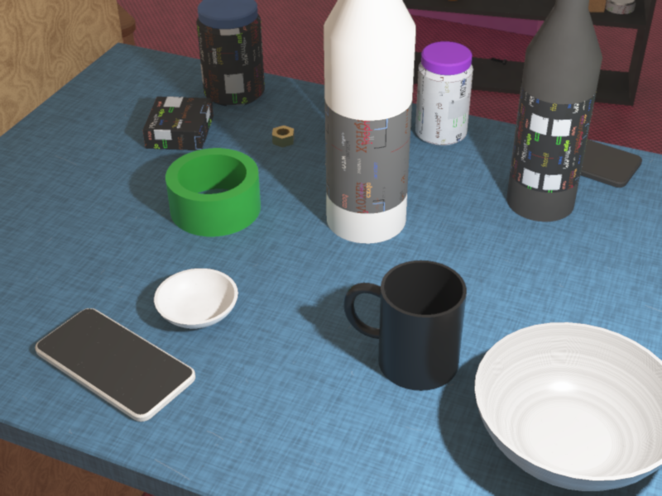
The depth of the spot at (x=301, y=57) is 318.7cm.
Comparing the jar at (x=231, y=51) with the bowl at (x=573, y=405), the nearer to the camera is the bowl.
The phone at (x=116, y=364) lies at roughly 89.6cm from the camera.
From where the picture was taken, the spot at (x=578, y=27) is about 93.9cm away.
